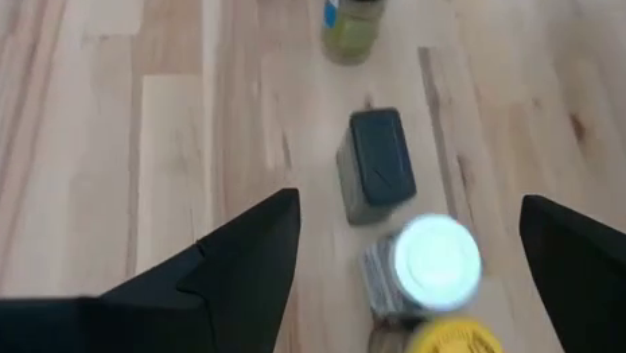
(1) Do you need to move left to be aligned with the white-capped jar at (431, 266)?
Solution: no
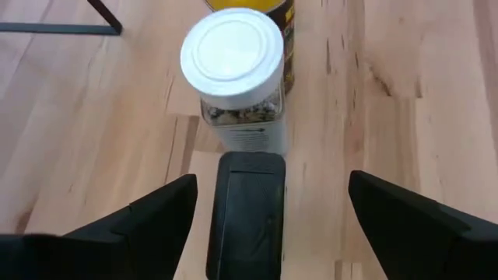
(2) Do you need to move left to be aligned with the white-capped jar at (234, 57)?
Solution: yes
